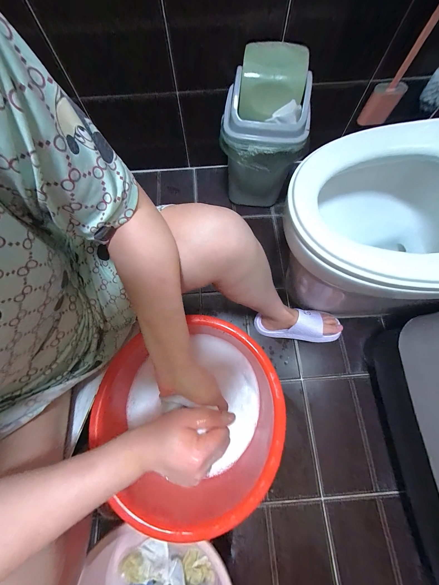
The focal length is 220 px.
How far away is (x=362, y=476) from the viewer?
1.998 ft

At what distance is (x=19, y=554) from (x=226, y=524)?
0.270m

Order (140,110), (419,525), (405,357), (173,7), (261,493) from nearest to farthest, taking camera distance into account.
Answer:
(261,493) → (405,357) → (419,525) → (173,7) → (140,110)

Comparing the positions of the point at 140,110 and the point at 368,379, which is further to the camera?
the point at 140,110

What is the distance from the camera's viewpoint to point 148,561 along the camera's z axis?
52.8 cm

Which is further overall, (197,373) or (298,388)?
(298,388)

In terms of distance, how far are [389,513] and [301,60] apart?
1.185 meters

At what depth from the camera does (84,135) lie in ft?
0.673

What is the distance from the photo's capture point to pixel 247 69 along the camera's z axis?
0.611 metres

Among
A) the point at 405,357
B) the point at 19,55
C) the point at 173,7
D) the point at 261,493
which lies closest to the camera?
the point at 19,55

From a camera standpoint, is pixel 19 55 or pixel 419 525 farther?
pixel 419 525

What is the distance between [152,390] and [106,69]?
1.019 meters

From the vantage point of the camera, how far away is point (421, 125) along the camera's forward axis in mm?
426

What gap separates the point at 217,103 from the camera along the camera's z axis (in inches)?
27.48

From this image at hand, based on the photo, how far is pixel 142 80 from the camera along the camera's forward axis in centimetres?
70.8

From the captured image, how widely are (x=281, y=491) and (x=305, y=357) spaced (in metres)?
0.382

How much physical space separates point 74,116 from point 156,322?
223 mm

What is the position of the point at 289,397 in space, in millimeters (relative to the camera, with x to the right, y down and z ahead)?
(220, 330, 682)

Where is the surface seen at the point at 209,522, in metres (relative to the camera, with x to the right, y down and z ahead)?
(-0.016, 0.370, 0.350)

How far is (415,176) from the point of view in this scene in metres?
0.513

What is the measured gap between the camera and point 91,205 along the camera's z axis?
0.786 feet

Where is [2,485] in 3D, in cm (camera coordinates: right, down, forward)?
(-22.3, 19.8, 22.3)

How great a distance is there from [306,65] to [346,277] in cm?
55.9
